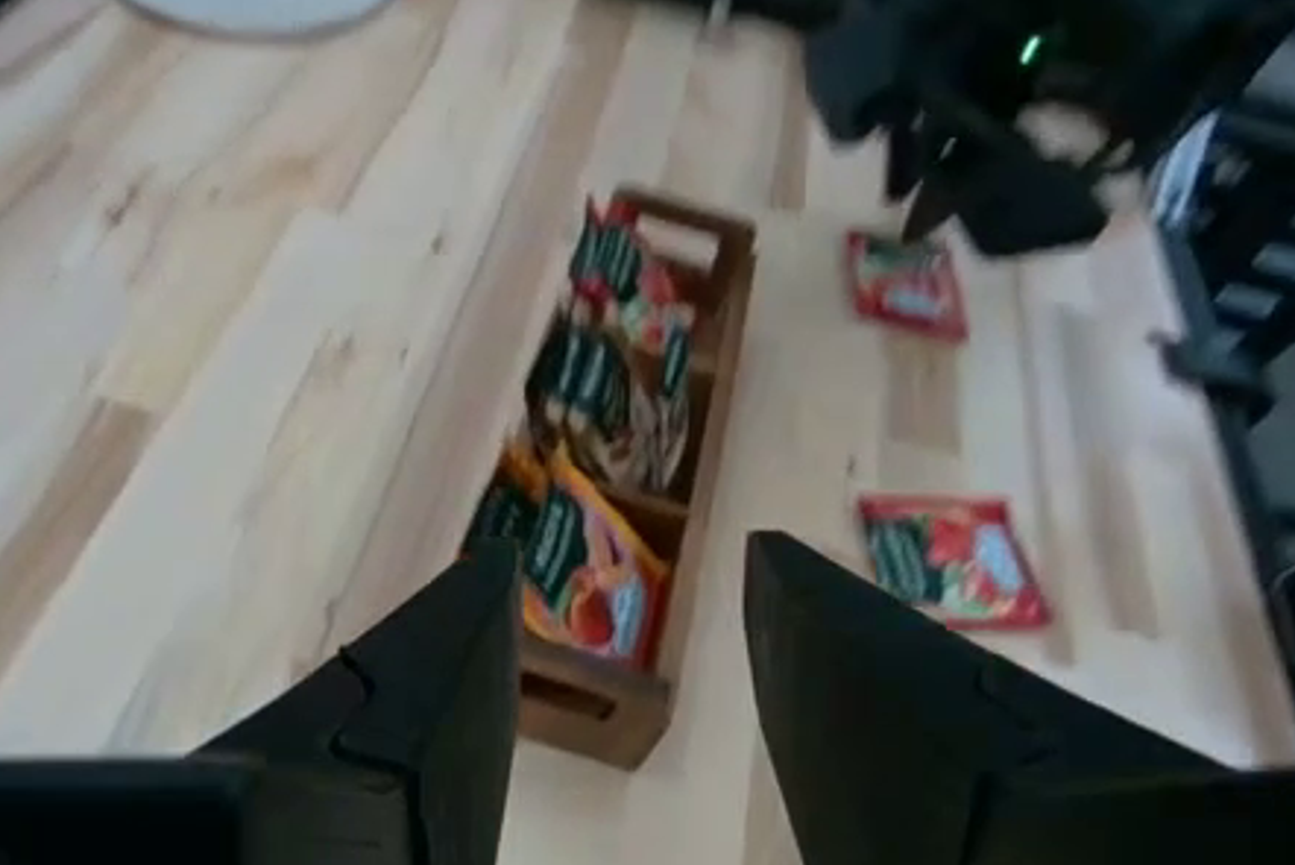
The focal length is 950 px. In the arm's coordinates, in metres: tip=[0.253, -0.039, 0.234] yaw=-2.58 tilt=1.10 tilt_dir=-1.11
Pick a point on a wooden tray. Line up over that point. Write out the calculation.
Wooden tray: pixel (596, 702)
Going straight down, the gripper lands: below the picture
Gap right in the picture ≈ 0.046 m
Gap up in the picture ≈ 0.086 m
Picture right, in the arm's axes = (cos(yaw), sin(yaw)) = (cos(-2.58), sin(-2.58)) = (-0.846, -0.533)
Picture up, in the arm's axes = (-sin(yaw), cos(yaw)) = (0.533, -0.846)
Move = gap right * picture right + gap up * picture up = 0.046 * (-0.846, -0.533) + 0.086 * (0.533, -0.846) = (0.007, -0.097) m
Goal = tip + move = (0.253, -0.039) + (0.007, -0.097) = (0.260, -0.136) m
Distance to move = sqrt(0.007^2 + (-0.097)^2) = 0.097 m
Lined up before the move (within 0.02 m)? 0.097 >= 0.02, so no
